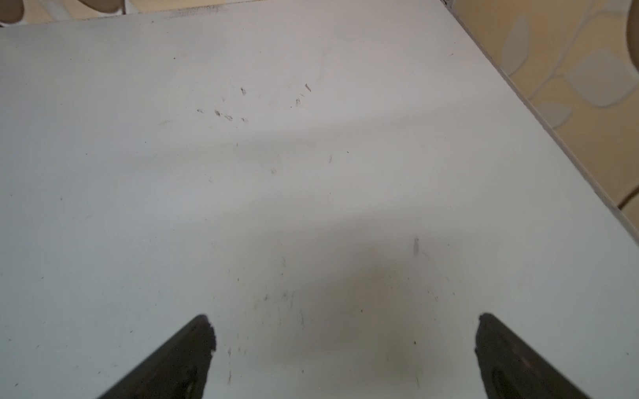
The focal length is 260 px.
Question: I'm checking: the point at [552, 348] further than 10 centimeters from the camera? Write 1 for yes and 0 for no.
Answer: 1

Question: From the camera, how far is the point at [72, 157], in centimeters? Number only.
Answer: 26.6

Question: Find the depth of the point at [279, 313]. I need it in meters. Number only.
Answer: 0.189

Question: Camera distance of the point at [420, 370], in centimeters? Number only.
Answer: 16.7

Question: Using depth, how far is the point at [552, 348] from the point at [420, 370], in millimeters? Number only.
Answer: 89

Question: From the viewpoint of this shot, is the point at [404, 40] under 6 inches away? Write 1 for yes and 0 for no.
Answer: 0

